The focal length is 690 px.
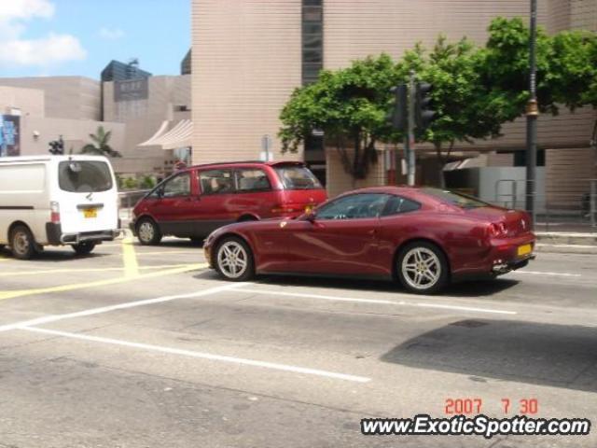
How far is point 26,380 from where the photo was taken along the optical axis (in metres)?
5.66

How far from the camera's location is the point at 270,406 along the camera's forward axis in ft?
16.1

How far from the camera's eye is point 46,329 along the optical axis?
7.49 m

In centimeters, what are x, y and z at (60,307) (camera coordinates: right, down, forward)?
(-301, 105, 877)

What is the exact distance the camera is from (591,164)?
98.9 feet

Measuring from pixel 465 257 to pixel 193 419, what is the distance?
488 centimetres

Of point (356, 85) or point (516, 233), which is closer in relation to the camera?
point (516, 233)

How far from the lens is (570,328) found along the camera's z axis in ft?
23.0

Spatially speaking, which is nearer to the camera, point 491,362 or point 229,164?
point 491,362

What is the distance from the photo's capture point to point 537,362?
5.74 metres

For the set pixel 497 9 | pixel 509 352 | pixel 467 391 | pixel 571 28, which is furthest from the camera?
pixel 497 9

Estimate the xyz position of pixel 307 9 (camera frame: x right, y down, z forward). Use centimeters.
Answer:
(53, -1278, 4141)

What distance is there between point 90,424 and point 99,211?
9888 mm

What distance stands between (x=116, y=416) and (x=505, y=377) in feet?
9.59

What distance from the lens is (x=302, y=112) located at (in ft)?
90.5

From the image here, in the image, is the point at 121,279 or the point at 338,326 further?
the point at 121,279

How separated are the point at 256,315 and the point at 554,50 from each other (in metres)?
15.5

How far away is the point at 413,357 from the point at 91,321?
12.5ft

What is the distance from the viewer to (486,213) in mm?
8898

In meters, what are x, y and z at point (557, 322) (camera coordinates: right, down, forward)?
(2.72, 1.03, 7.29)

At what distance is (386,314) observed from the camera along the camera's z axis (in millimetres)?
7887

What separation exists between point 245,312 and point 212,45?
36.4m

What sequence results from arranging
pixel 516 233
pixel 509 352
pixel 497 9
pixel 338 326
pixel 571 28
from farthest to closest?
pixel 497 9, pixel 571 28, pixel 516 233, pixel 338 326, pixel 509 352
